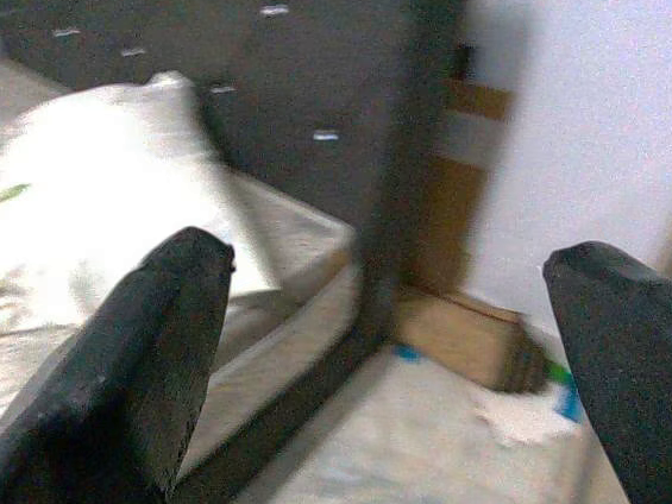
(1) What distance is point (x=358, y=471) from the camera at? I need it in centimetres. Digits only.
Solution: 92.8
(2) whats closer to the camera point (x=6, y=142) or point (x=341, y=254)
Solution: point (x=341, y=254)
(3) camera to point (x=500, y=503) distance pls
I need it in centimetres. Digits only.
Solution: 90.9
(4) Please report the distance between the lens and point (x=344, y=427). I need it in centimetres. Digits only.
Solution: 99.7
